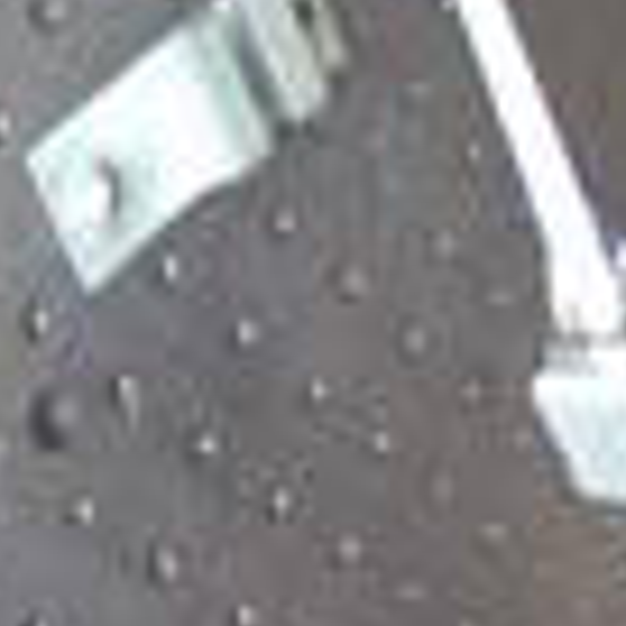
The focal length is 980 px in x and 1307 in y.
[request] Is the spot at x=87, y=87 or the spot at x=409, y=179 the nearer one? Reply in plain English.
[reply] Of the spot at x=87, y=87 and the spot at x=409, y=179, the camera is closer to the spot at x=87, y=87.
[request] What distance is the spot at x=289, y=289 from the camera at? Reply in plain English.
[reply] Measured from the camera, the spot at x=289, y=289 is 26.2 centimetres away.
[request] is the camera less than 30 centimetres away from the spot at x=13, y=41
[reply] Yes
[request] How far off is the spot at x=464, y=428 from whoever took this picture? Reply in plain English.
[reply] Along the camera's viewing axis, the spot at x=464, y=428 is 29.4 centimetres out.
[request] In this picture, how far from the camera is the spot at x=280, y=363? Reply in plain English.
[reply] Seen from the camera, the spot at x=280, y=363 lies at a depth of 26.0 centimetres.
[request] From this vantage point, how far off is the spot at x=96, y=271? Reply in plain English.
[reply] The camera is separated from the spot at x=96, y=271 by 23.0 centimetres.
